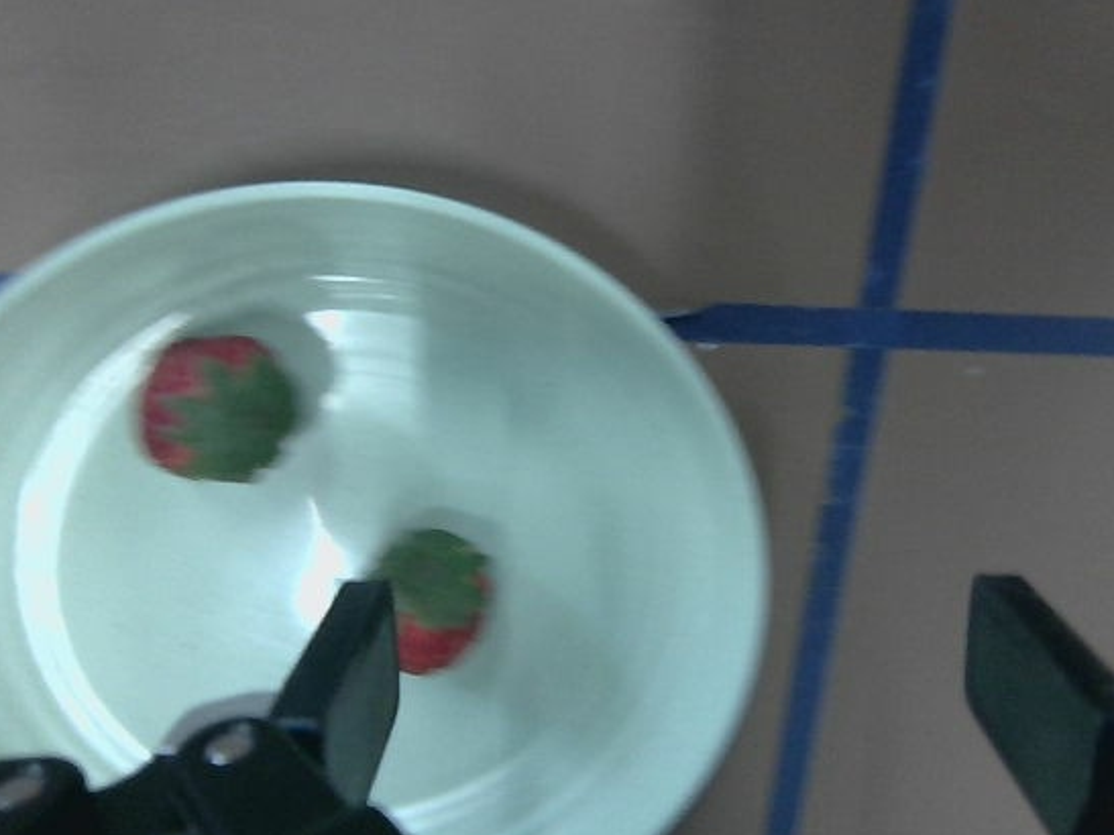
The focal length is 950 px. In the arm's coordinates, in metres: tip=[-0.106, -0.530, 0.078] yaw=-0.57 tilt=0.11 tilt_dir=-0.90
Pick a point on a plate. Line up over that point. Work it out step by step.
Plate: at (502, 402)
Where the gripper would land: (637, 470)
Offset right in the picture ≈ -0.031 m
Offset up in the picture ≈ 0.017 m
Picture right, in the arm's axes = (cos(yaw), sin(yaw)) = (cos(-0.57), sin(-0.57)) = (0.842, -0.540)
Picture up, in the arm's axes = (-sin(yaw), cos(yaw)) = (0.540, 0.842)
Move = offset right · picture right + offset up · picture up = -0.031 · (0.842, -0.540) + 0.017 · (0.540, 0.842) = (-0.017, 0.031) m
Target = tip + move = (-0.106, -0.530) + (-0.017, 0.031) = (-0.123, -0.499) m
Distance to move = √((-0.017)² + 0.031²) = 0.035 m
Lined up already (within 0.02 m)? 0.035 ≥ 0.02, so no
